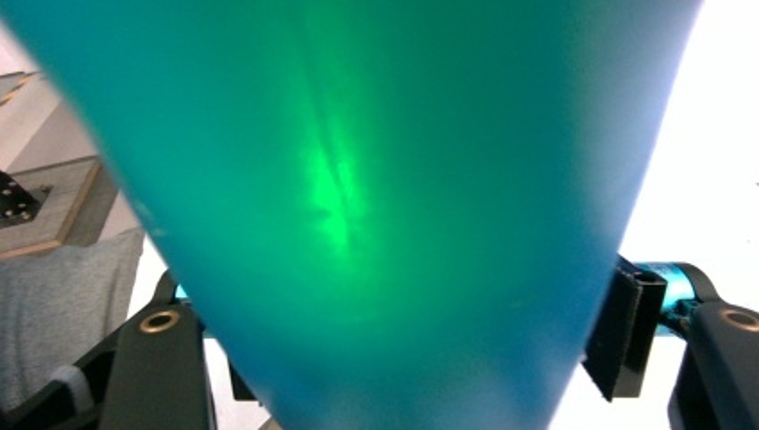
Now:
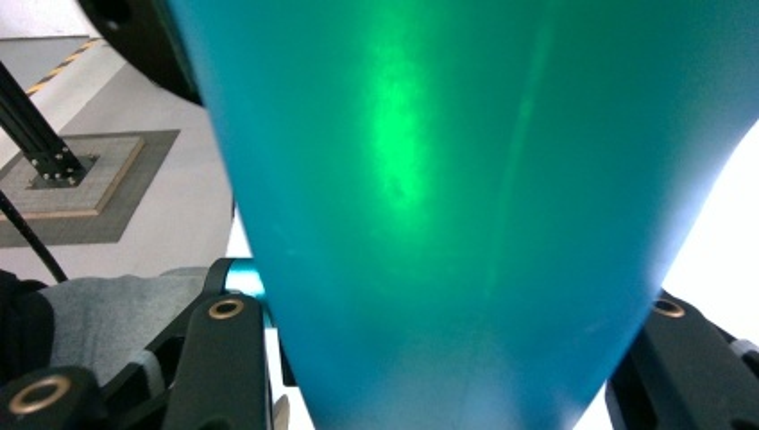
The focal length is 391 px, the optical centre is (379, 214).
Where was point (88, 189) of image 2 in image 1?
[45, 221]
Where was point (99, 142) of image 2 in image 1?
[50, 172]
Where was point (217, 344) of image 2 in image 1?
on the gripper
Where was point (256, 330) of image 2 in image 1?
on the gripper
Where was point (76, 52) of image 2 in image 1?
[12, 90]
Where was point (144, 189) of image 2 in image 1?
[106, 210]
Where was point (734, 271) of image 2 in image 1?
[735, 82]
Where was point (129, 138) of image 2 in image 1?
[83, 163]
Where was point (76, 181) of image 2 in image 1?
[30, 216]
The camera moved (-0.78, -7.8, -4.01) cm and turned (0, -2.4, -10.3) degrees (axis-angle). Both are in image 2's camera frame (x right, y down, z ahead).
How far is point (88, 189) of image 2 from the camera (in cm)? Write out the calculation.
Same point in image 1: (45, 221)
Lens distortion: small
With the camera's turn undone = (45, 221) rotated by (0, 2.4, 10.3) degrees = (76, 164)
Shift in y = 164 - 189 = -25 px
Pixels from centre = 164 - 214 = -50 px
Depth = (focal length * move down - pixels from centre * move ahead) / shift = (391 * (-7.8) - (-50) * (-4.01)) / (-25) = (-3049.8 - 200.5) / (-25) = -3250.3 / (-25) = 130.0 cm
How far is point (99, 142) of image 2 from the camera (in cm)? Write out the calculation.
Same point in image 1: (50, 172)
Lens distortion: small
With the camera's turn undone = (50, 172) rotated by (0, 2.4, 10.3) degrees = (89, 119)
Shift in y = 119 - 142 = -23 px
Pixels from centre = 119 - 214 = -95 px
Depth = (focal length * move down - pixels from centre * move ahead) / shift = (391 * (-7.8) - (-95) * (-4.01)) / (-23) = (-3049.8 - 380.95) / (-23) = -3430.75 / (-23) = 149.2 cm
